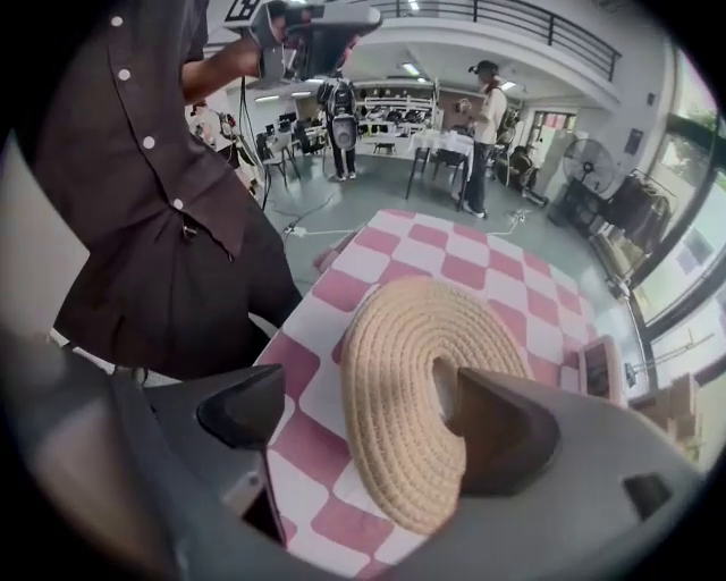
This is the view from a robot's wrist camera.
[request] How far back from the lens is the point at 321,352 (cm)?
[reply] 21 centimeters
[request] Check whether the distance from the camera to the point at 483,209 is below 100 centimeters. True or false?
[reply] false
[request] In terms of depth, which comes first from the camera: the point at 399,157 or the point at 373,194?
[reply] the point at 373,194
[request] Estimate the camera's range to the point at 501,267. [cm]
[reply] 27 centimeters
